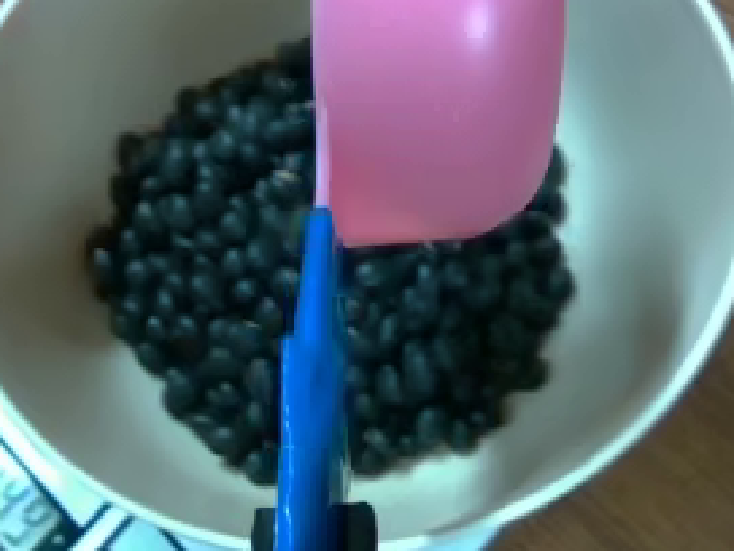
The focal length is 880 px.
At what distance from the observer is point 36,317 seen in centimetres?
19.7

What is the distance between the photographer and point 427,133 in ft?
0.407

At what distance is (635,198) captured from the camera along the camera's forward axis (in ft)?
0.704

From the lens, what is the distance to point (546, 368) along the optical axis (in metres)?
0.217

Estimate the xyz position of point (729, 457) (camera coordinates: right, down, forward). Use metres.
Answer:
(0.102, 0.052, 0.250)

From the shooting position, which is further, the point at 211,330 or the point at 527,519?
the point at 527,519

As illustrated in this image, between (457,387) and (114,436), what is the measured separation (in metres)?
0.080

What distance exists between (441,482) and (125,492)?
0.076 meters

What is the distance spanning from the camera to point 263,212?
8.46 inches

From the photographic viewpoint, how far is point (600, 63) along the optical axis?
0.216 metres

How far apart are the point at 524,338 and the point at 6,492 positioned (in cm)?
15.0

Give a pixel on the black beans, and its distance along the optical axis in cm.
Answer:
(252, 284), 21.3 cm

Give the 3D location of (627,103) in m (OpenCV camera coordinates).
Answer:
(0.062, -0.041, 0.214)

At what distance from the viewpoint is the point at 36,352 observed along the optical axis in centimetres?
18.8

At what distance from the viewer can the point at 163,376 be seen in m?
0.220

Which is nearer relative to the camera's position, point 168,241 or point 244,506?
point 244,506

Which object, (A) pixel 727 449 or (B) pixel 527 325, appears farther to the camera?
(A) pixel 727 449

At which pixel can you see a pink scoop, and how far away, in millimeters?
[443,9], 118 millimeters

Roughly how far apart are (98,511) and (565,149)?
0.160 metres
